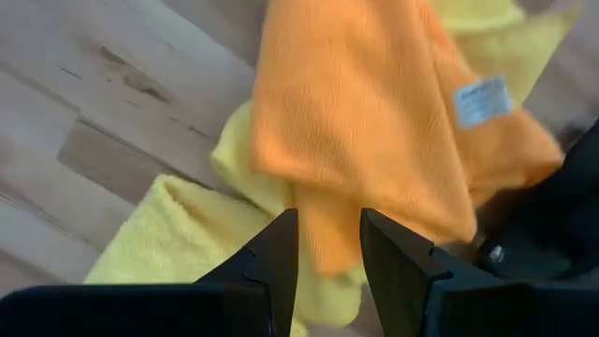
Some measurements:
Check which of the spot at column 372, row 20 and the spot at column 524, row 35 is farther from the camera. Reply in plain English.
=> That would be the spot at column 524, row 35.
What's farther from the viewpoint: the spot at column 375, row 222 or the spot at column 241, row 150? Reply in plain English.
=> It would be the spot at column 241, row 150.
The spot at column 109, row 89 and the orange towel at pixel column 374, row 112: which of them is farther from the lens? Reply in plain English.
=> That's the spot at column 109, row 89.
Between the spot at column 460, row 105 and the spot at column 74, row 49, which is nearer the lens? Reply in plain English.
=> The spot at column 460, row 105, by the look of it.
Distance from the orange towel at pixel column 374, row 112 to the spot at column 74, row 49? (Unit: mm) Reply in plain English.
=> Looks like 195 mm.
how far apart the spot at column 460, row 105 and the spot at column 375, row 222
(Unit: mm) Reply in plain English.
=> About 109 mm.
